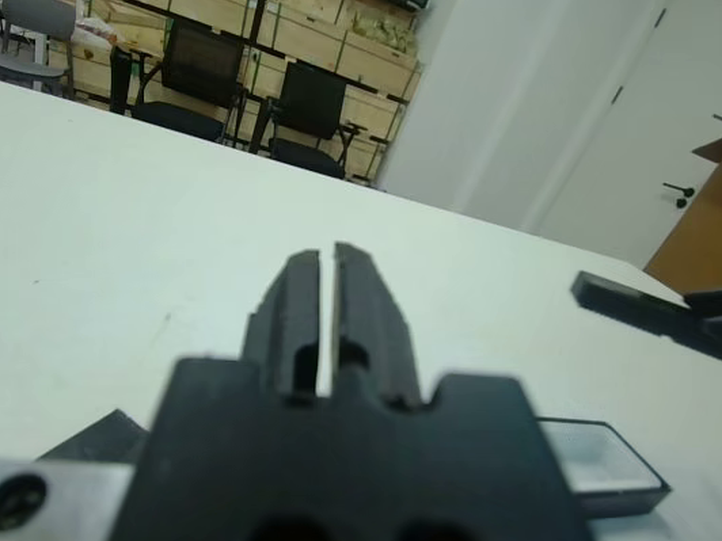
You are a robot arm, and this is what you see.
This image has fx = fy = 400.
- the white door @ (671, 113) camera range: 9 feet
- distance from camera to the spot at (414, 323): 1 foot
- line length the spot at (141, 30) to the spot at (414, 323): 13 feet
- est. distance the spot at (182, 144) to the white door @ (671, 113): 10 feet
- the spot at (141, 30) z distance from camera: 10 feet
- the spot at (417, 48) observed depth: 11 feet
